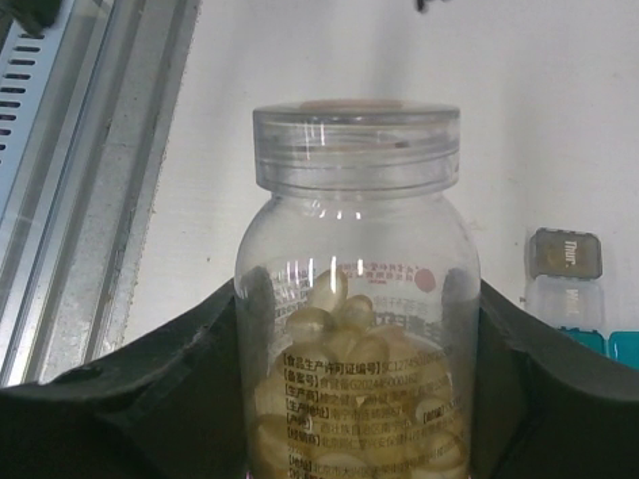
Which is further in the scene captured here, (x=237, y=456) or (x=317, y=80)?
(x=317, y=80)

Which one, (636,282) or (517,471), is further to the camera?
(636,282)

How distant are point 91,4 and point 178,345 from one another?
37.7 cm

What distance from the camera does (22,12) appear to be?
4.43 inches

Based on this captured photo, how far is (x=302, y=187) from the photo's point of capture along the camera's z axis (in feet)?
0.29

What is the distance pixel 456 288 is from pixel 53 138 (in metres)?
0.34

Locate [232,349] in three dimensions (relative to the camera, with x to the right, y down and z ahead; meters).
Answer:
(-0.018, 0.022, 0.110)

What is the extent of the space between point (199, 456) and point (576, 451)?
0.196 feet

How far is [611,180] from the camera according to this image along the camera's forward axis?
1.092ft

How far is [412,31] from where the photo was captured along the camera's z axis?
1.214ft

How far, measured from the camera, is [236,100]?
1.167ft

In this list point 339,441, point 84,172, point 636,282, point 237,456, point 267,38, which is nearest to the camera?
point 339,441

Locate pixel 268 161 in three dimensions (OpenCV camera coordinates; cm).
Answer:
(-0.9, -1.4, 9.2)

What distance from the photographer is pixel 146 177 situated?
13.53 inches

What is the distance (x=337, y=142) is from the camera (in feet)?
0.27

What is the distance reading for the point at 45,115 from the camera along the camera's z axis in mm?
360

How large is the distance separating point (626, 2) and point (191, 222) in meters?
0.36

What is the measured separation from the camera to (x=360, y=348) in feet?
0.29

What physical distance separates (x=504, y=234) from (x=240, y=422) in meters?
0.25

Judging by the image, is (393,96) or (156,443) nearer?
(156,443)

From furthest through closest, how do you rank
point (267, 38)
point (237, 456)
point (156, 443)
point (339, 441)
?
point (267, 38) > point (237, 456) > point (339, 441) > point (156, 443)

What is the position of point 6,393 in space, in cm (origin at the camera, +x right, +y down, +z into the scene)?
(-2.5, 1.2, 4.4)

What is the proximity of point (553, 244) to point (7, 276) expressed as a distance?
32.3 centimetres
